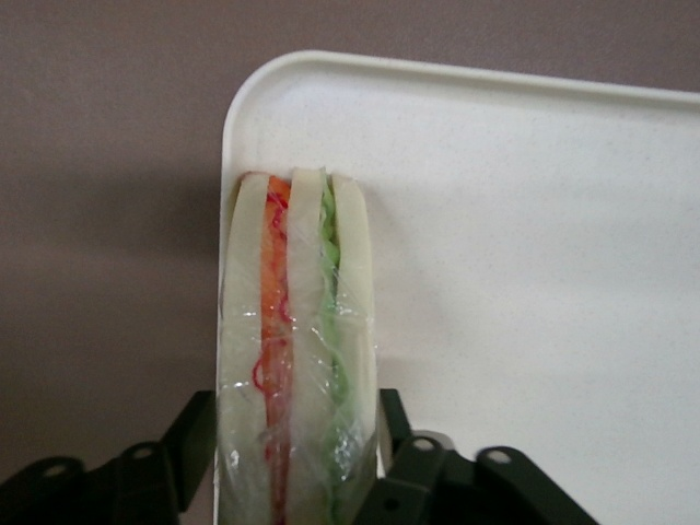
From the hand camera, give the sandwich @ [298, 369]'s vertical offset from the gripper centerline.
Up by 2.8 centimetres

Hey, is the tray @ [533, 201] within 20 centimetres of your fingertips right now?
Yep

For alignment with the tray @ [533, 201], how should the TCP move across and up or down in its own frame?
Right by 8.7 centimetres, up by 7.7 centimetres

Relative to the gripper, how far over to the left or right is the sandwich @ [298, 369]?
Left by 0.4 centimetres

